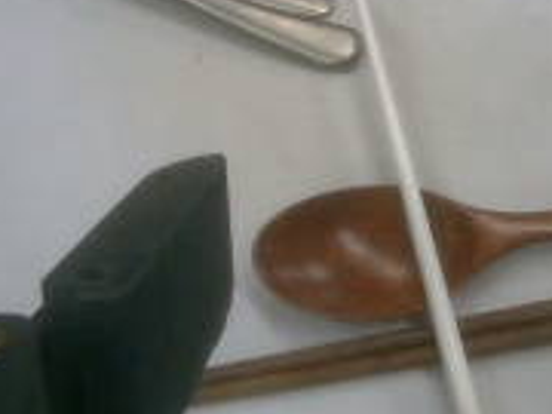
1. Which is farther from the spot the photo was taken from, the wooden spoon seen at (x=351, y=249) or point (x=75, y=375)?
wooden spoon seen at (x=351, y=249)
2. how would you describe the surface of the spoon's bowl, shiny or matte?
shiny
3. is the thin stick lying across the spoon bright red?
no, it's white
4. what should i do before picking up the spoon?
move the white stick off it first
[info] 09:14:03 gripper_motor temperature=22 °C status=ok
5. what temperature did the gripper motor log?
the gripper motor logged 22 °c.
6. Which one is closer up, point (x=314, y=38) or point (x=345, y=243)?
point (x=345, y=243)
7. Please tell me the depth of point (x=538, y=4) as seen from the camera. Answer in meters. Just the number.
0.239
